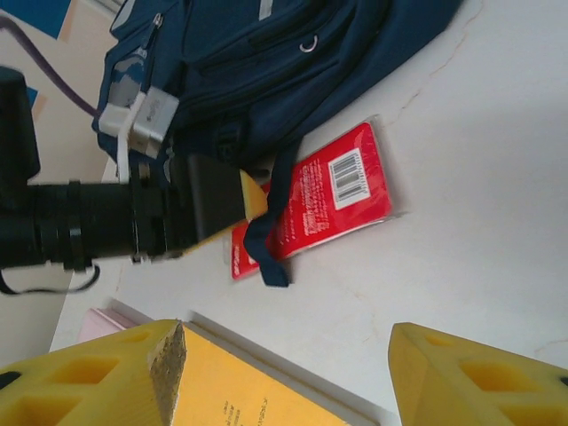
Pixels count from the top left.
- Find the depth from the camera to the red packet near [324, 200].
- 26.2 cm.
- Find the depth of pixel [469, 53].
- 22.5 cm.
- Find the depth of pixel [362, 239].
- 24.1 cm.
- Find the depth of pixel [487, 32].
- 22.1 cm.
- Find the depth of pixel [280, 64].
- 26.1 cm.
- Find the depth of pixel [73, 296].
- 58.1 cm.
